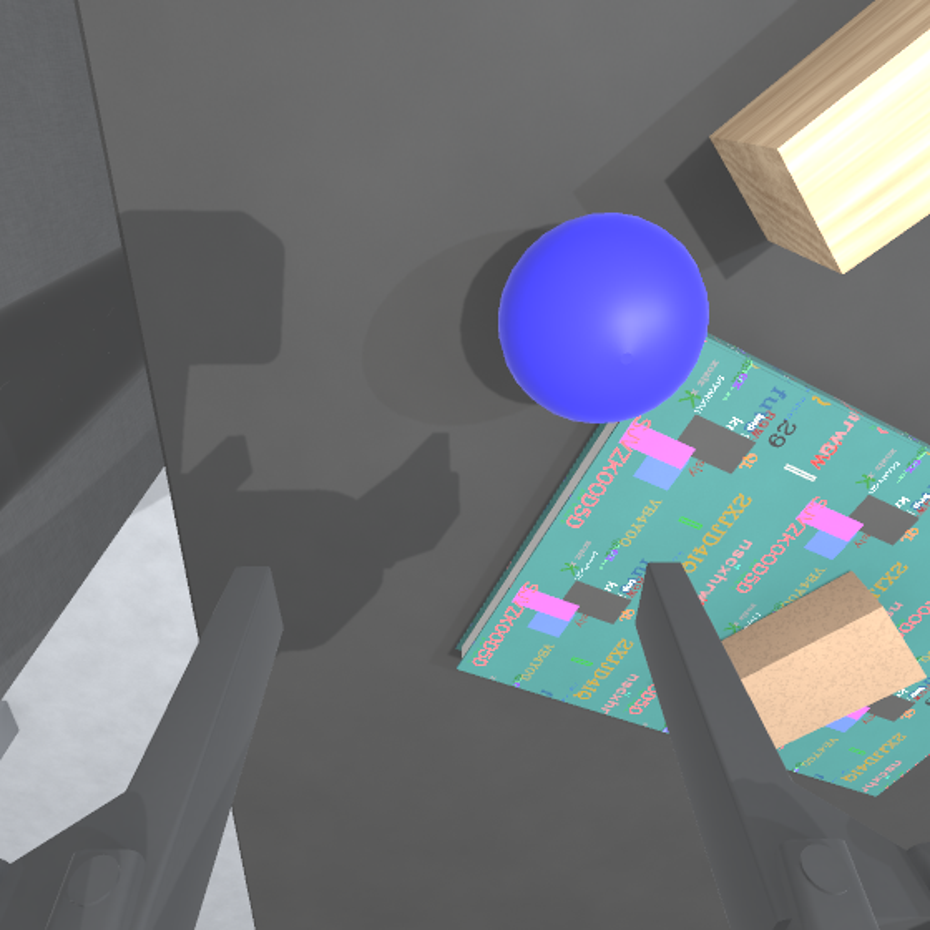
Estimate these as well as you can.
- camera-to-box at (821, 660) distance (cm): 24.6
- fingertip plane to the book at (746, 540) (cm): 10.7
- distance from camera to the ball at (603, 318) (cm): 15.3
